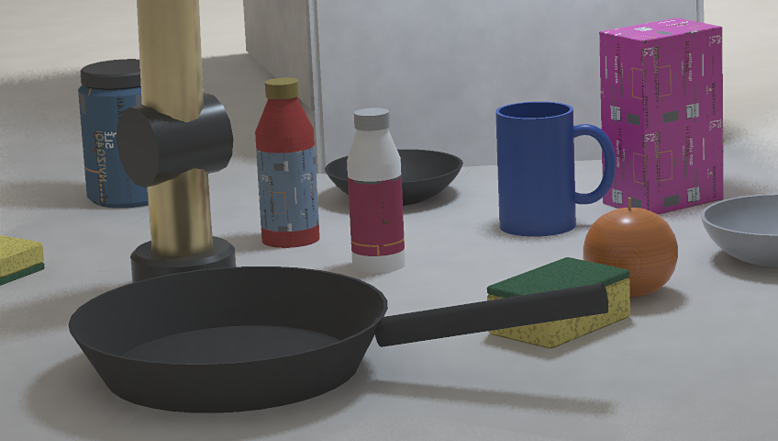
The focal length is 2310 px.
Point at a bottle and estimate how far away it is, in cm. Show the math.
Location: (375, 195)
Opposite edges: (371, 108), (378, 272)
Size in the image = √((378 − 371)² + (272 − 108)²) = 164 px
Actual size ≈ 14.0 cm
Depth = focal length × actual size ÷ size in the image = 2310 × 14.0 ÷ 164 = 197.2 cm
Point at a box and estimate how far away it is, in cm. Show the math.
Location: (663, 113)
Opposite edges: (660, 21), (664, 212)
Size in the image = √((664 − 660)² + (212 − 21)²) = 191 px
Actual size ≈ 17.5 cm
Depth = focal length × actual size ÷ size in the image = 2310 × 17.5 ÷ 191 = 211.6 cm
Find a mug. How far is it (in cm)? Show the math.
Location: (543, 167)
Opposite edges: (554, 102), (558, 234)
Size in the image = √((558 − 554)² + (234 − 102)²) = 132 px
Actual size ≈ 12.2 cm
Depth = focal length × actual size ÷ size in the image = 2310 × 12.2 ÷ 132 = 213.5 cm
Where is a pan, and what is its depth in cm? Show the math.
Location: (272, 328)
Opposite edges: (81, 348), (546, 322)
Size in the image = √((546 − 81)² + (348 − 322)²) = 466 px
Actual size ≈ 33.7 cm
Depth = focal length × actual size ÷ size in the image = 2310 × 33.7 ÷ 466 = 167.1 cm
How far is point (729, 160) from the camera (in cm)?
229.2
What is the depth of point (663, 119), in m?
2.091
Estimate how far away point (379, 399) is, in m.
1.667
